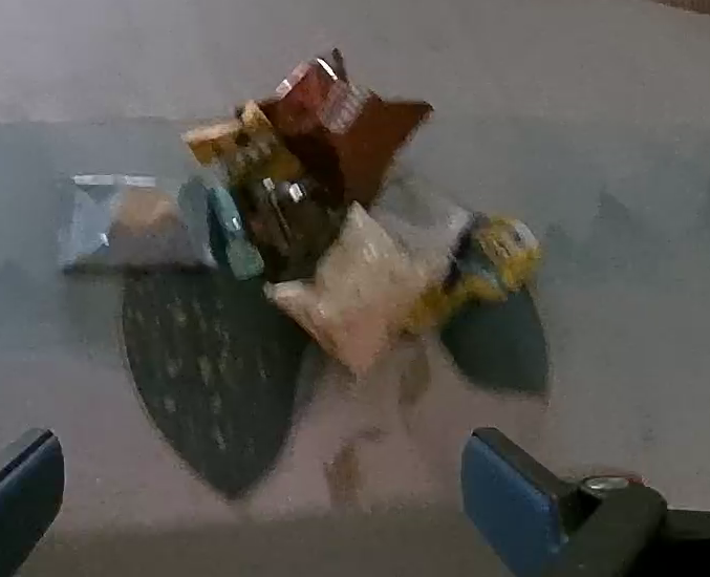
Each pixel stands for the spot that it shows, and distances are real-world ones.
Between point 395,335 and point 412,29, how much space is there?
0.873 ft

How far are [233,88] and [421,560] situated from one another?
30.9 cm

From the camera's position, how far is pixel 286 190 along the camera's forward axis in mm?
416

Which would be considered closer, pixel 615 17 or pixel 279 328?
pixel 279 328

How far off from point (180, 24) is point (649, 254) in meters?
0.363

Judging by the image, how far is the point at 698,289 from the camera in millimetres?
527

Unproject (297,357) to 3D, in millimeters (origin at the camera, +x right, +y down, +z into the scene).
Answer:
(-30, 36, 406)

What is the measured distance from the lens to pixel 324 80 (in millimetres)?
452

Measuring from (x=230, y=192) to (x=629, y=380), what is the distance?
0.878ft

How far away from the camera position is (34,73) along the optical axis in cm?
44.9

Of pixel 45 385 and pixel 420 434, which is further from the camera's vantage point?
pixel 420 434

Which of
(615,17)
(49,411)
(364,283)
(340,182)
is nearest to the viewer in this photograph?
(49,411)

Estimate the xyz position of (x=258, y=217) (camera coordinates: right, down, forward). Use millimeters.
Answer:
(-53, -39, 430)

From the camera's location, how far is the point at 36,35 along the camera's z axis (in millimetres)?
464

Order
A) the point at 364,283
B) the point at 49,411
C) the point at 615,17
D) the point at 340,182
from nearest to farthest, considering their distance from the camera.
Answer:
the point at 49,411, the point at 364,283, the point at 340,182, the point at 615,17

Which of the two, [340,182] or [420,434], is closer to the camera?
[420,434]

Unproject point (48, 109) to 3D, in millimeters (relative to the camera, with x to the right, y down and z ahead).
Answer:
(-183, -107, 438)

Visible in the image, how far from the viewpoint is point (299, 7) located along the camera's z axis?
0.551m

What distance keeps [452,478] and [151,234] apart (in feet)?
0.669

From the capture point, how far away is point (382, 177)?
0.458 metres

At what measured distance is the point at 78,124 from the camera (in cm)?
43.9

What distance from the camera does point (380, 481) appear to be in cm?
38.5

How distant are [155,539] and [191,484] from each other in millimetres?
32
